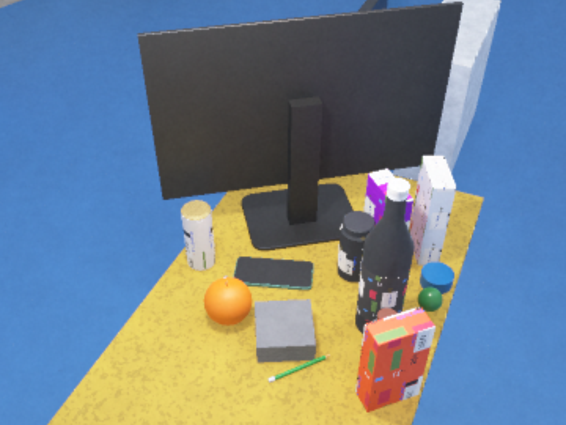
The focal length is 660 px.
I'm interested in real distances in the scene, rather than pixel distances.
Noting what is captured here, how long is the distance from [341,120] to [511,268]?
133.5 centimetres

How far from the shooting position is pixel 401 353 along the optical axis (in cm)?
92.5

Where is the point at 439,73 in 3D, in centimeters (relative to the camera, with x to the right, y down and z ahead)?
(27.7, -24.6, 118.1)

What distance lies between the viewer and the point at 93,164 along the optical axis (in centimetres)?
273.5

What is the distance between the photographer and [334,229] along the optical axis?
1.297 meters

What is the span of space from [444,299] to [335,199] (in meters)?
0.321

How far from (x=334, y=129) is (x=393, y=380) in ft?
1.551

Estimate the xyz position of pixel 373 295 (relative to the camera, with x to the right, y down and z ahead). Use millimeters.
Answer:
(143, 130, 1038)

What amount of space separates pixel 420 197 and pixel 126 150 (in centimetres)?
187.0

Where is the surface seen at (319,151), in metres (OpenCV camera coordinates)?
(0.067, -0.110, 1.203)

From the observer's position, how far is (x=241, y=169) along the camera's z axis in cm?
122.3

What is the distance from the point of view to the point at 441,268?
1193 millimetres

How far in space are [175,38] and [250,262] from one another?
42.9 centimetres

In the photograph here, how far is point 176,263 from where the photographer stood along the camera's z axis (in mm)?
1236

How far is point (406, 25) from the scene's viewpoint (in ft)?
3.628

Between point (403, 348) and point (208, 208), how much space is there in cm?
42.8

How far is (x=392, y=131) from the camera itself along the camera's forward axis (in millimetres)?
1242

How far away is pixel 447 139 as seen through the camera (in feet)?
8.152
